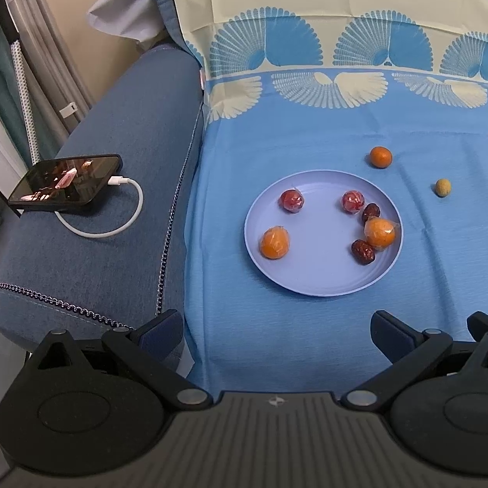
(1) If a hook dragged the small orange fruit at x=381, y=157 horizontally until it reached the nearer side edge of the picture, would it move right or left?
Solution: right
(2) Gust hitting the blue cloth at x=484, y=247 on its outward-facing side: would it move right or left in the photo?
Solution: left
